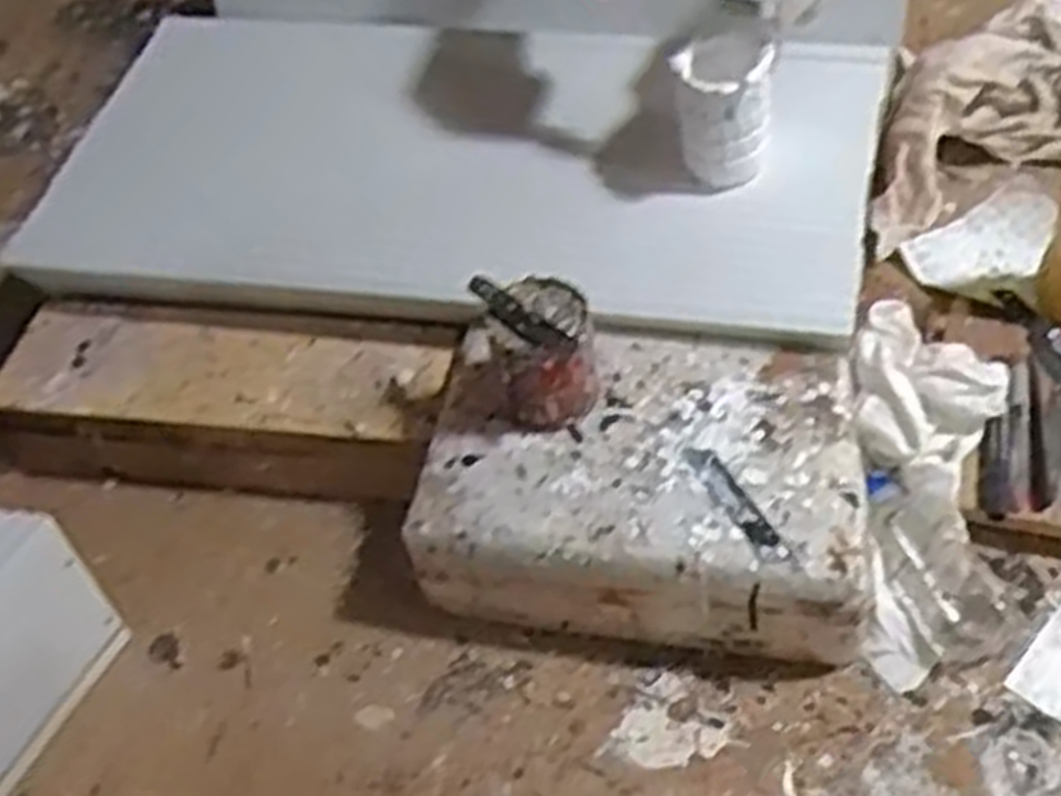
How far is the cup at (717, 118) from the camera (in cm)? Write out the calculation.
Edges: (723, 30), (723, 192)
Real span ~ 11.0 cm
Span in the image = 192 - 30 = 162 px
Focal length ~ 1180 px
Depth = focal length * real span / span in the image = 1180 * 11.0 / 162 = 80.1 cm
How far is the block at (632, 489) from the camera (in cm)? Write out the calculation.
Edges: (403, 518), (871, 578)
Real span ~ 30.7 cm
Span in the image = sqrt((871 - 403)**2 + (578 - 518)**2) = 472 px
Depth = focal length * real span / span in the image = 1180 * 30.7 / 472 = 76.8 cm
